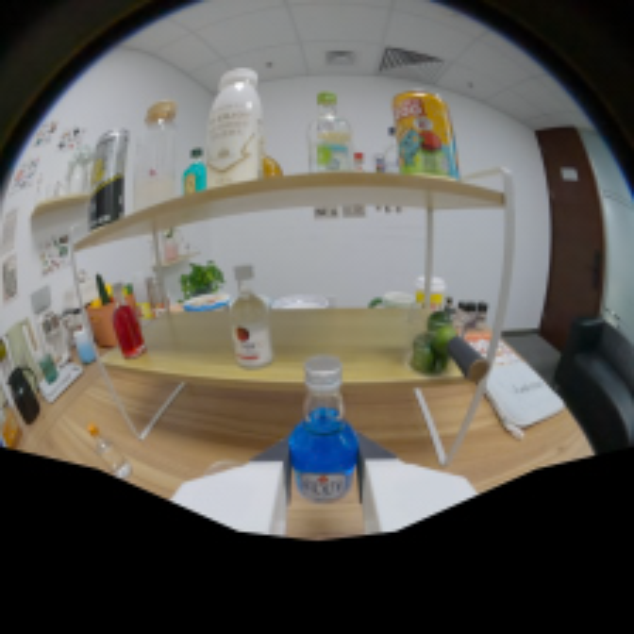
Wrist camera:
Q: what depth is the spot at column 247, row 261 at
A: About 205.4 cm from the camera.
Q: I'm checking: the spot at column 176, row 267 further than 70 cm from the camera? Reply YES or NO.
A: YES
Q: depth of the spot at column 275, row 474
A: The camera is 8.3 cm from the spot at column 275, row 474.
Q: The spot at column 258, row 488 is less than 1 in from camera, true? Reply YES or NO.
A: NO
